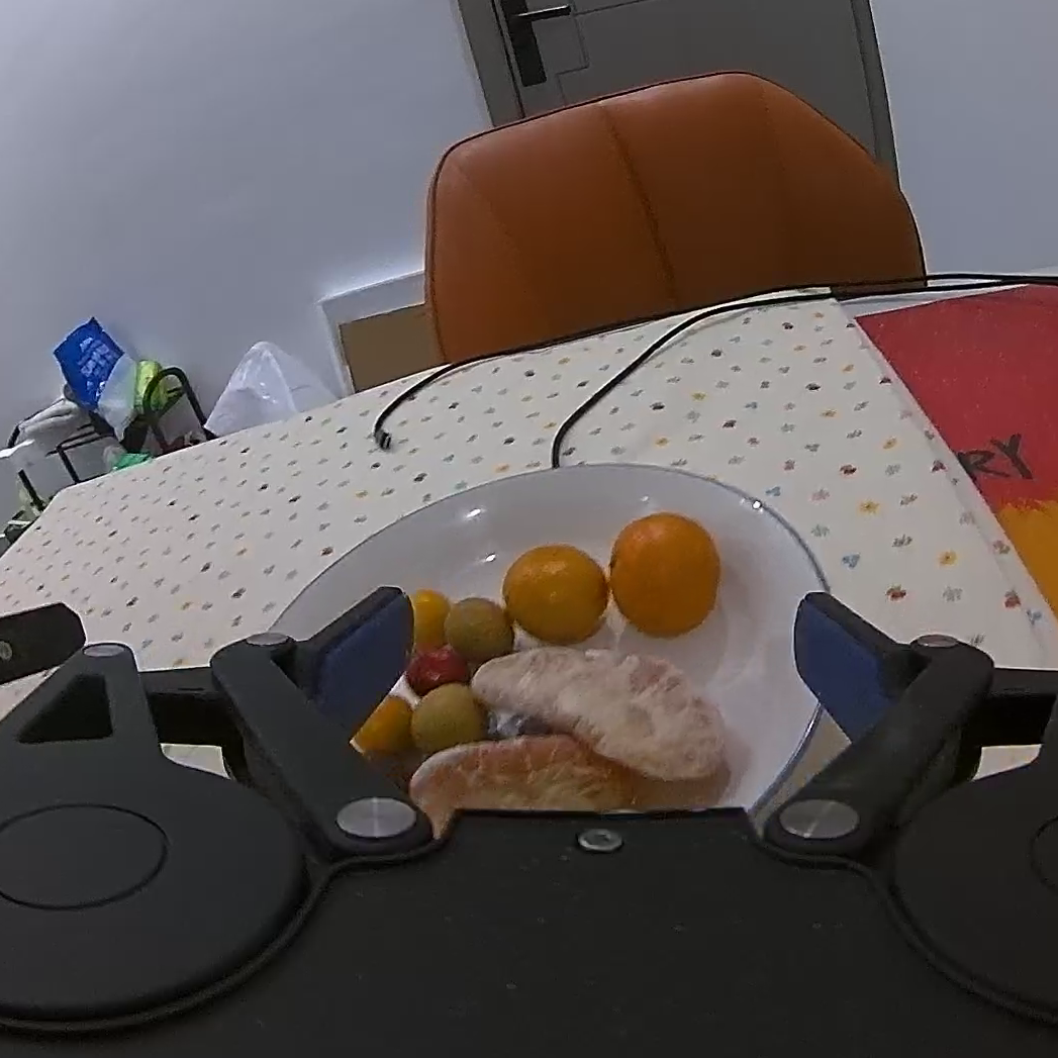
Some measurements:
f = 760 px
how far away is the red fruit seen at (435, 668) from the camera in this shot 25.2 cm.
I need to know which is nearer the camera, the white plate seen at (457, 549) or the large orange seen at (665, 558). That's the large orange.
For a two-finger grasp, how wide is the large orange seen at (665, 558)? I'd estimate 3.7 cm.
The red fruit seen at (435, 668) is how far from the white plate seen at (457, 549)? That's roughly 6.6 cm.
